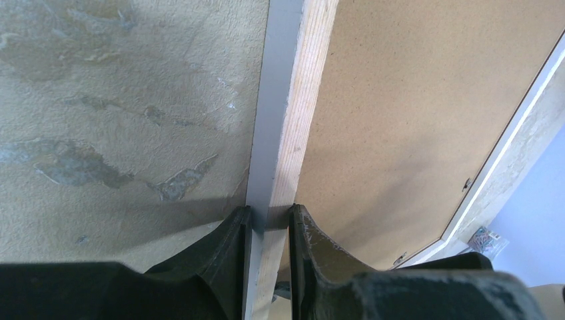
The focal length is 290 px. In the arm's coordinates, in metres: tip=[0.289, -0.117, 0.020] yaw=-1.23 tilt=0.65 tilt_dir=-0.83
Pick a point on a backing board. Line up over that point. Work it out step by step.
Backing board: at (413, 100)
Where the gripper would land: (271, 211)
Gap right in the image ≈ 0.110 m
Gap up in the image ≈ 0.035 m
Image right, in the arm's axes = (cos(yaw), sin(yaw)) = (cos(-1.23), sin(-1.23)) = (0.334, -0.942)
Image up, in the arm's axes = (-sin(yaw), cos(yaw)) = (0.942, 0.334)
Move = gap right · image right + gap up · image up = 0.110 · (0.334, -0.942) + 0.035 · (0.942, 0.334) = (0.070, -0.092) m
Goal = tip + move = (0.289, -0.117) + (0.070, -0.092) = (0.359, -0.209) m
Length of the move = √(0.070² + (-0.092)²) = 0.116 m
Lined up to begin with (within 0.02 m)? 0.116 ≥ 0.02, so no
